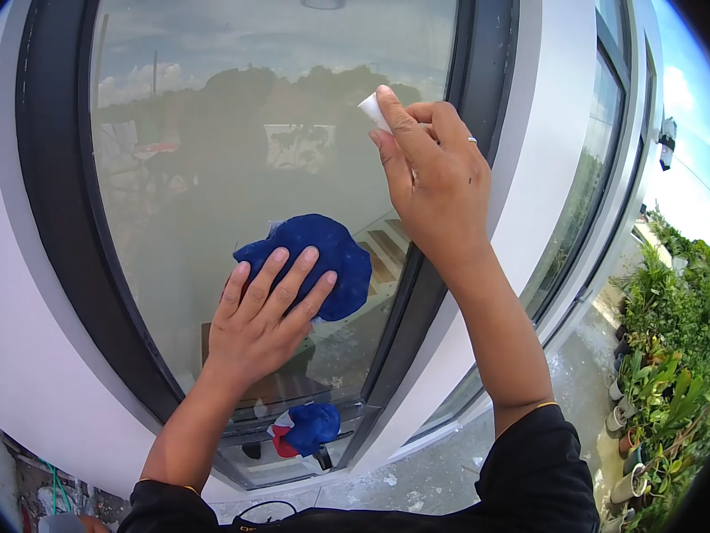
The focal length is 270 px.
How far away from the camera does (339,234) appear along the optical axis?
0.859 ft

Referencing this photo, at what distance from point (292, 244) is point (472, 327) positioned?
0.197 metres

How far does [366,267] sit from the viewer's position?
28.6 cm

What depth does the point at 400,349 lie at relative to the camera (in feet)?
1.471

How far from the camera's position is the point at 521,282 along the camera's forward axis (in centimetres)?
45.2

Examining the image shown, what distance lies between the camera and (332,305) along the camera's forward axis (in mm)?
311

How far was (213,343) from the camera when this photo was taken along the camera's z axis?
255mm

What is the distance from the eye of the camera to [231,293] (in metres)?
0.241

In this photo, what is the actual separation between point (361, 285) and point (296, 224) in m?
0.103

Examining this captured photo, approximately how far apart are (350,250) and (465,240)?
12.0 centimetres

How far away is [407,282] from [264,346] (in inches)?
7.84

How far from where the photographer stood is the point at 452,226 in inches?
7.39

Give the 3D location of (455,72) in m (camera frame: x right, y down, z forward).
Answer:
(0.106, -0.195, 0.213)

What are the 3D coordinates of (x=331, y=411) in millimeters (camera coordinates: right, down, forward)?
(-43, 287, 487)

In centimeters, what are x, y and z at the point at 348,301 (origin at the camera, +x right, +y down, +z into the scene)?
(-0.7, 4.0, 31.3)

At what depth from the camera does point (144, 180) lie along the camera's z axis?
81.76 inches
